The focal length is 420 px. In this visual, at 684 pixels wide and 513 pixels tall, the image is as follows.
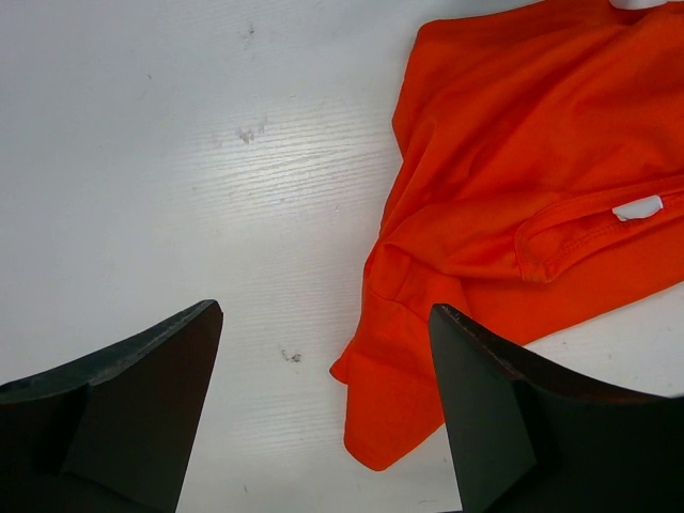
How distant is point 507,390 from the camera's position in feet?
0.263

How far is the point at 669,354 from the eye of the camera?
0.318 m

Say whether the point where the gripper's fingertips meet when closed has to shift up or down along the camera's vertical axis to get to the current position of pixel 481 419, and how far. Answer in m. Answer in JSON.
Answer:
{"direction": "down", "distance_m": 0.019}

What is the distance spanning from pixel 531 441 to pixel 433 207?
8.46 inches

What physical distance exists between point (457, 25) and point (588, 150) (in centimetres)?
14.0

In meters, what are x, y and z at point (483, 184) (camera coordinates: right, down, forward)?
(0.104, -0.056, 0.296)

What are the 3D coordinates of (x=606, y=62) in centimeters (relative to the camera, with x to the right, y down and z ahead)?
(18.8, -14.0, 28.8)

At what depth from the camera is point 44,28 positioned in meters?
0.363

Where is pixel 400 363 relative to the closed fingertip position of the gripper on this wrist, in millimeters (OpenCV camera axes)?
(49, 53, 143)

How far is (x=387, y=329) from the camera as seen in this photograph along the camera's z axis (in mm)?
270

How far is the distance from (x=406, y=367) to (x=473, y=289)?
7.5 centimetres

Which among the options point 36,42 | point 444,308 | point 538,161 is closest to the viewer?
point 444,308

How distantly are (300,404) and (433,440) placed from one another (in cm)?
11.0

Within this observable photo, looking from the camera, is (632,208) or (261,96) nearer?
(632,208)

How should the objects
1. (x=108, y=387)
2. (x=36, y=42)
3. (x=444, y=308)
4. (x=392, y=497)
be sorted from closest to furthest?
(x=108, y=387) → (x=444, y=308) → (x=392, y=497) → (x=36, y=42)

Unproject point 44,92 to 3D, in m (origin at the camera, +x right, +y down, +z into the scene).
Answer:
(-0.257, -0.150, 0.362)

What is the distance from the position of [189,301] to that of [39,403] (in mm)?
298

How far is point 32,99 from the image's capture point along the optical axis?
36.3 cm

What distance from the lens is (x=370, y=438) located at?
311 millimetres

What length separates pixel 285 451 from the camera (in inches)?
13.41

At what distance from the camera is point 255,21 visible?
34.8cm

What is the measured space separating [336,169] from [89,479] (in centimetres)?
29.4

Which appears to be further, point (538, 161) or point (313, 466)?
point (313, 466)

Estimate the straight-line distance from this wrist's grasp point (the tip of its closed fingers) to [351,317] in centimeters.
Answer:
19.1

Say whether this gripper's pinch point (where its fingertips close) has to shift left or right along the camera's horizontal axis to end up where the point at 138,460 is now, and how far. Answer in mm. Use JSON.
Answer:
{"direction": "left", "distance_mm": 38}

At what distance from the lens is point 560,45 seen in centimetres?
29.7
